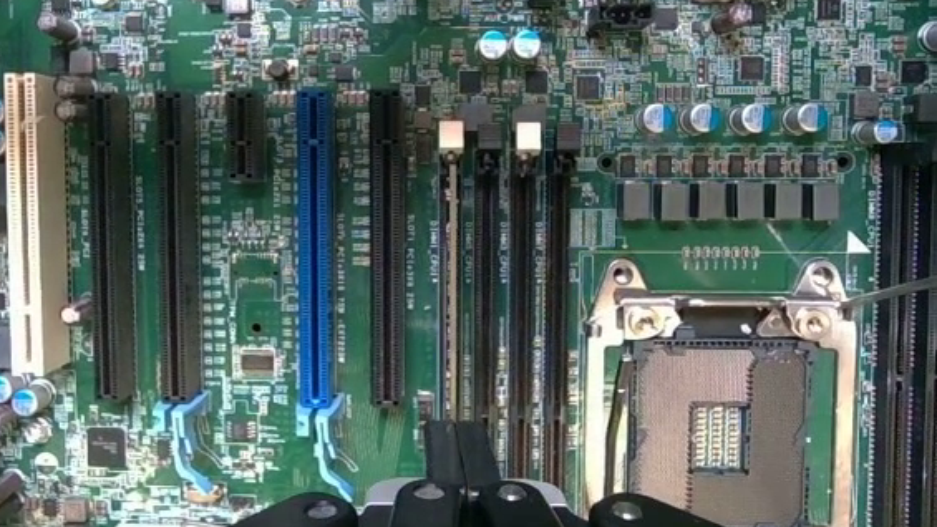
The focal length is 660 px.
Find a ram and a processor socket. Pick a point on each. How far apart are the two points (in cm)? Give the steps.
Ram: pixel (451, 290), depth ≈ 18.5 cm
Processor socket: pixel (722, 431), depth ≈ 18.8 cm
Difference in the image plane ≈ 8.9 cm
Depth difference = 18.8 - 18.5 = 0.3 cm
Straight-line distance = √(difference in the image plane² + depth difference²) = √(8.9² + 0.3²) = 8.9 cm
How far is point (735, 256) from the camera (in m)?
0.19
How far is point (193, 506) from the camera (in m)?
0.20
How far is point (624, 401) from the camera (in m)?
0.19
